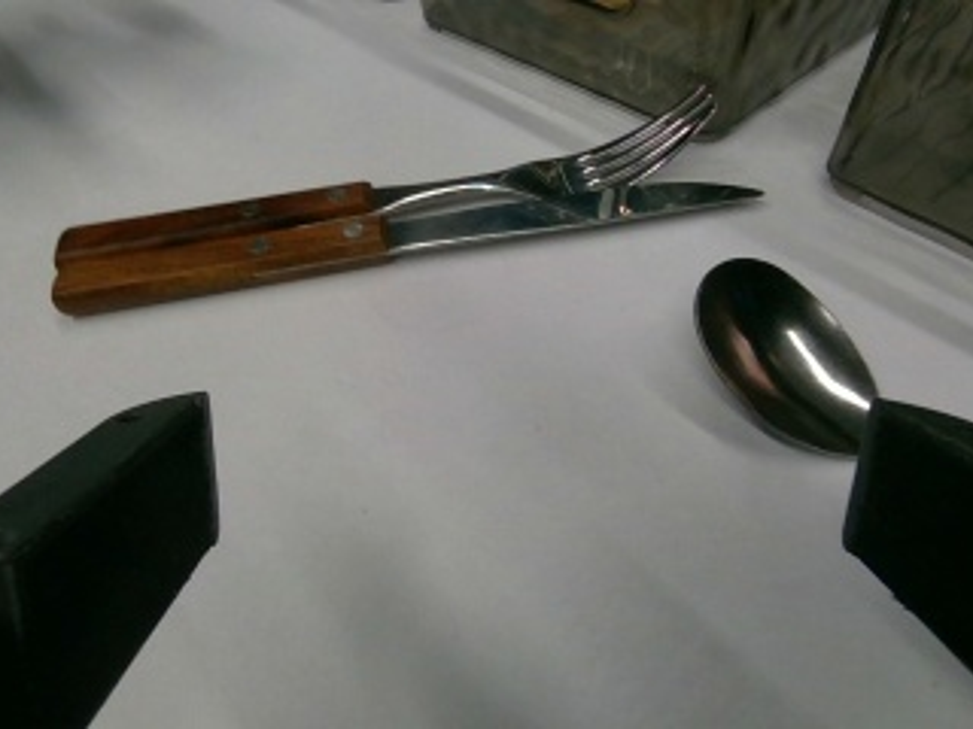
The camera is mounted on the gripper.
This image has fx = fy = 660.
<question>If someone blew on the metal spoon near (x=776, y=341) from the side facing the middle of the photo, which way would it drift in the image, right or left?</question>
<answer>Right</answer>
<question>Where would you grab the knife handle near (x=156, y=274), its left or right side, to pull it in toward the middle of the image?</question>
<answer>Right</answer>
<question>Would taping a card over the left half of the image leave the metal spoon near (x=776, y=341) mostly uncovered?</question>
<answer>Yes</answer>
